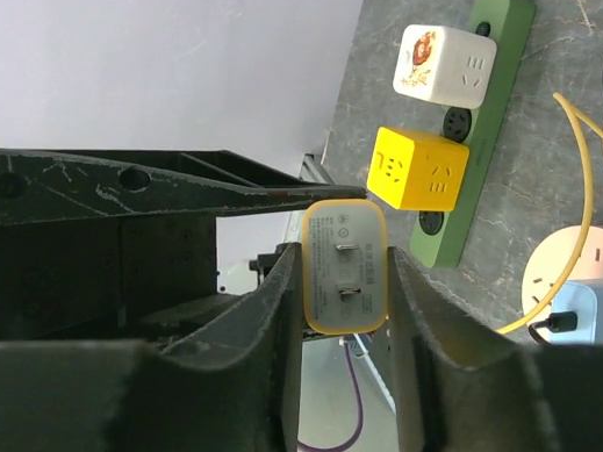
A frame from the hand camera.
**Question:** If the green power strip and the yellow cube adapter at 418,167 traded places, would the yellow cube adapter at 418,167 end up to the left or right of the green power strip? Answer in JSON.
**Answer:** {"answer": "right"}

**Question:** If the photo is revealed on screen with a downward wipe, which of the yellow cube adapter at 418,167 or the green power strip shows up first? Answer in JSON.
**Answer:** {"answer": "the green power strip"}

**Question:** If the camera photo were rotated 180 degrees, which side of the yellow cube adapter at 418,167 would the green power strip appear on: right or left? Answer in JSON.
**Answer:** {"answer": "left"}

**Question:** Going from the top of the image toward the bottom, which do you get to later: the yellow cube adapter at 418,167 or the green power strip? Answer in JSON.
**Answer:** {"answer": "the yellow cube adapter"}

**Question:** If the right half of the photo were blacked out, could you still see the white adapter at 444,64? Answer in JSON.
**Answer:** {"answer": "no"}

